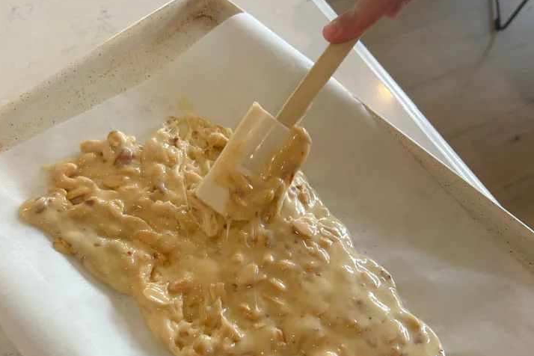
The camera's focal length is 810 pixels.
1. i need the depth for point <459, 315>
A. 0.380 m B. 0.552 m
B. 0.552 m
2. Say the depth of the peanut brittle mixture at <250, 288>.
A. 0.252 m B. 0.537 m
B. 0.537 m
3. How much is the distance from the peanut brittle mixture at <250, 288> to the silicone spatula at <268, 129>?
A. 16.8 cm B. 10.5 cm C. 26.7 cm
B. 10.5 cm
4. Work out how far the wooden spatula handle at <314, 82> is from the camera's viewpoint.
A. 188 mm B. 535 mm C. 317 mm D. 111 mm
B. 535 mm
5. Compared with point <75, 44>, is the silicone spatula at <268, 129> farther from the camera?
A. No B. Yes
A. No
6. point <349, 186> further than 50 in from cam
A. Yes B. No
B. No
